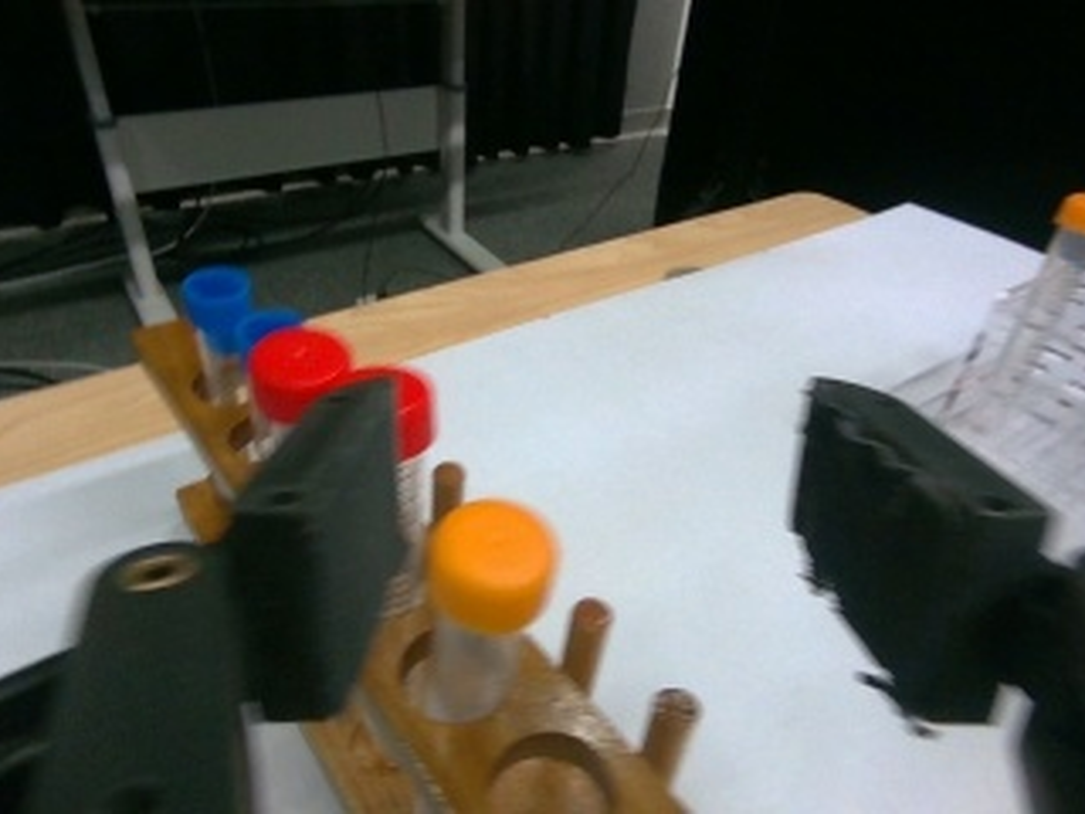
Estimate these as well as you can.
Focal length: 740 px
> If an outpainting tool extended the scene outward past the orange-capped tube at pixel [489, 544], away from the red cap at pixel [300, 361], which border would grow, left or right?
Right.
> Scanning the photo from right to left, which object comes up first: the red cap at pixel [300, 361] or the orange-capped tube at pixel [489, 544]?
The orange-capped tube.
